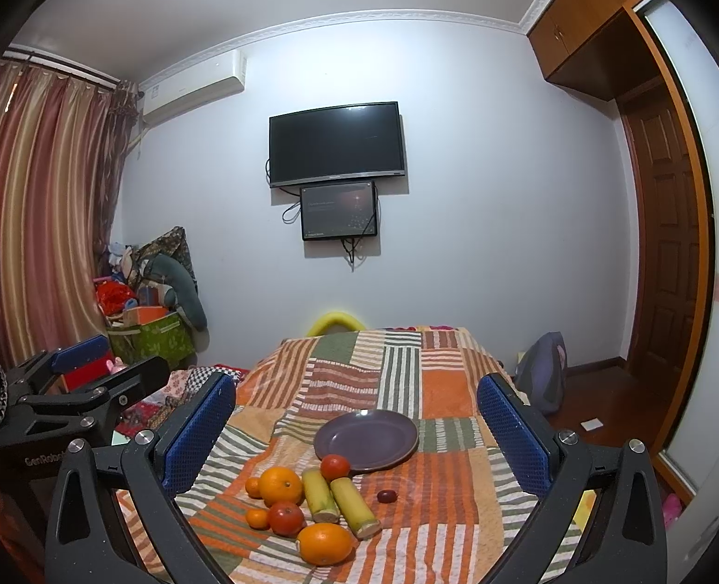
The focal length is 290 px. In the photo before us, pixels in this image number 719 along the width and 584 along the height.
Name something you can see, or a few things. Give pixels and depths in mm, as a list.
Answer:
- backpack (545, 370): 1264 mm
- dark jujube (386, 496): 328 mm
- empty purple plate (366, 440): 488 mm

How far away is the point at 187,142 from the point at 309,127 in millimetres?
908

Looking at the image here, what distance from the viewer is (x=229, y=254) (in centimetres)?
157.9

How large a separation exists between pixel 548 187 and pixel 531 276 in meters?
0.555

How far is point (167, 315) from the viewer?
4.656 feet

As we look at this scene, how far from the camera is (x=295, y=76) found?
137.0cm

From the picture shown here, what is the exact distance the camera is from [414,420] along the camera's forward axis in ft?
1.812

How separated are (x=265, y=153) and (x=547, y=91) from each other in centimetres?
187.6

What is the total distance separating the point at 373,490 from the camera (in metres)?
0.352

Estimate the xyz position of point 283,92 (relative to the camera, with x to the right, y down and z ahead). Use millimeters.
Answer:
(-453, -1215, 1395)

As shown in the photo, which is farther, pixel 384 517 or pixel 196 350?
pixel 196 350

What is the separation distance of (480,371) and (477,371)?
1.6cm

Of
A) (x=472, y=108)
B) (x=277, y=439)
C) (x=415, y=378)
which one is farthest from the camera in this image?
(x=472, y=108)

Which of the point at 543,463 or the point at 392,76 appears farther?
the point at 392,76

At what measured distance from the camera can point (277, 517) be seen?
26.7cm

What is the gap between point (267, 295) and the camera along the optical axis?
1.602 metres

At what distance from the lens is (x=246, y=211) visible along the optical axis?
5.022 ft

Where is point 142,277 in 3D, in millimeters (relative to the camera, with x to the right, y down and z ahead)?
(-1350, -98, 1413)
